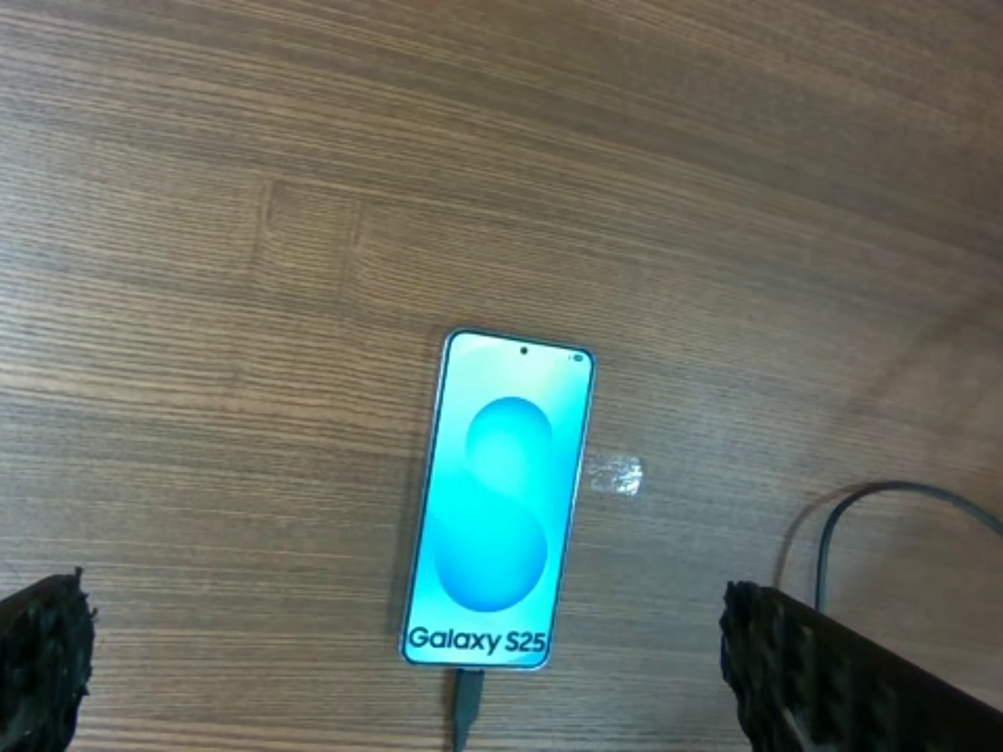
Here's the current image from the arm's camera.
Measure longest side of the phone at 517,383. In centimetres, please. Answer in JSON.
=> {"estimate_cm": 14.5}
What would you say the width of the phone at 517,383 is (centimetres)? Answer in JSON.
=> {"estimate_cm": 6.8}
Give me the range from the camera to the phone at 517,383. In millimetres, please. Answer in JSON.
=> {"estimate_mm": 295}
